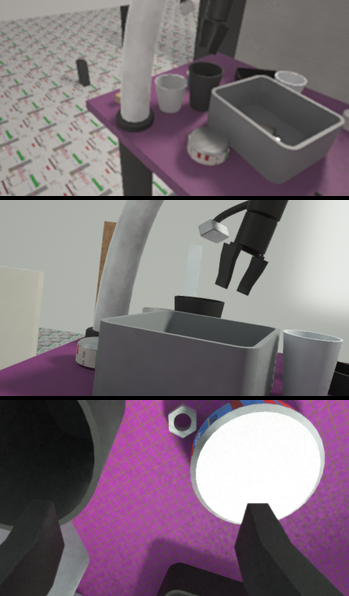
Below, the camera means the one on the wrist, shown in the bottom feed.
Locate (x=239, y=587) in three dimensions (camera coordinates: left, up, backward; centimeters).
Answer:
(-5.9, -8.2, -27.9)

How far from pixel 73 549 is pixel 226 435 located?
0.164 meters

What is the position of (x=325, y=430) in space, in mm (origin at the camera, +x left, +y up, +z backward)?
(-105, 47, -220)

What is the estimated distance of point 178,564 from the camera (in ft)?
0.920

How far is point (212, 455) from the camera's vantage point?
0.645ft

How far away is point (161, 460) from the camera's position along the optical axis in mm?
238

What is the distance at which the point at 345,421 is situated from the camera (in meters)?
0.216

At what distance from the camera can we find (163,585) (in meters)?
0.282

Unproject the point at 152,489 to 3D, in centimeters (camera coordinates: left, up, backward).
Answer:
(1.9, 0.7, -25.0)

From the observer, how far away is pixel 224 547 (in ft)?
0.889

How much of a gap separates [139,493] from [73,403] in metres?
0.085

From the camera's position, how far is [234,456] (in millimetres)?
196

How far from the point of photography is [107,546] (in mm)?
280

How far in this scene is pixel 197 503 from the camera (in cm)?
25.3

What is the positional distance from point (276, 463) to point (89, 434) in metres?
0.135
